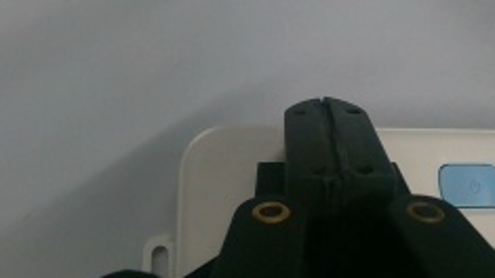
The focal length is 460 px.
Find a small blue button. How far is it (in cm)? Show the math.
Position in the image: (470, 184)
Edges: (470, 165), (470, 207)
Apparent span = 207 − 165 = 42 px
Physical span ≈ 1.1 cm
Depth = focal length × physical span ÷ apparent span = 460 × 1.1 ÷ 42 = 12.0 cm
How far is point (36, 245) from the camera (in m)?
0.121
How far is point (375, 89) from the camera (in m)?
0.155
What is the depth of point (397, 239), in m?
0.068
